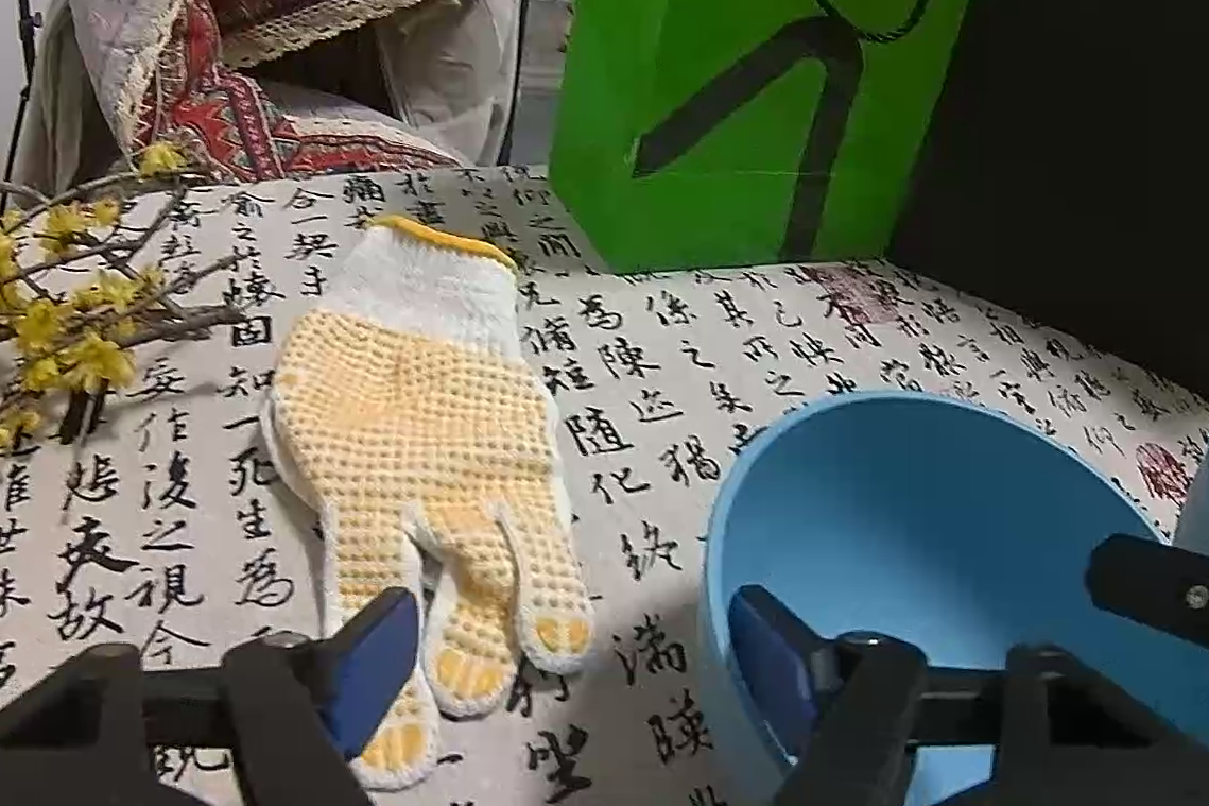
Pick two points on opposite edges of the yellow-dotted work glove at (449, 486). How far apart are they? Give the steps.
Actual span ≈ 7.9 cm
Edge pixels: (318, 522), (558, 457)
Span in pixels = √((558 − 318)² + (522 − 457)²) = 249 px
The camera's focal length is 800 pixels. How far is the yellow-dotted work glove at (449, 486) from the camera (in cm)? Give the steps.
Depth = focal length × actual span ÷ span in pixels = 800 × 7.9 ÷ 249 = 25.4 cm
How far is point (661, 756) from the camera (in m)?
0.197
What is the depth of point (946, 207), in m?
0.391
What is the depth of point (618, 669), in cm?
21.7
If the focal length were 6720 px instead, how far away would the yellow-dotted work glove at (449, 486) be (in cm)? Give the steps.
Depth = focal length × actual span ÷ span in pixels = 6720 × 7.9 ÷ 249 = 213.2 cm
